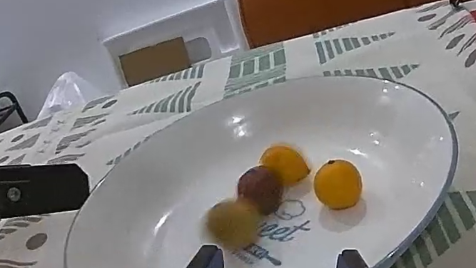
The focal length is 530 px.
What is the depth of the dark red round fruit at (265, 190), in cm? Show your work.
Actual span ≈ 2.6 cm
Endpoints: (243, 173), (280, 203)
Apparent span = √((280 − 243)² + (203 − 173)²) = 48 px
Distance from the camera = focal length × actual span ÷ apparent span = 530 × 2.6 ÷ 48 = 28.7 cm
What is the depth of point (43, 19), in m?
1.77
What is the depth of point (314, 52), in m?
0.49
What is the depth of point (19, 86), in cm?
189.7
